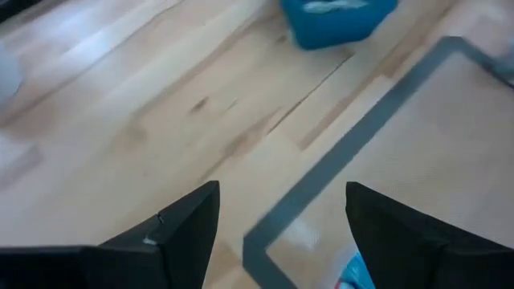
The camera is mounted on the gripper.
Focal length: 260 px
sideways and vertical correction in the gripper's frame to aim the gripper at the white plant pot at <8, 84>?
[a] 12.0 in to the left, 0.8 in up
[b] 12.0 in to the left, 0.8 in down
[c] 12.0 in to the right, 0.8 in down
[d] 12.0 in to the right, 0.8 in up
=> a
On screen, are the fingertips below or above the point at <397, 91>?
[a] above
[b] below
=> b
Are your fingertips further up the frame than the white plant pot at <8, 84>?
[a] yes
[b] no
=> b
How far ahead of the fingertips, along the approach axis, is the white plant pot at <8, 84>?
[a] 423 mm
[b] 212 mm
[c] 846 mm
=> b
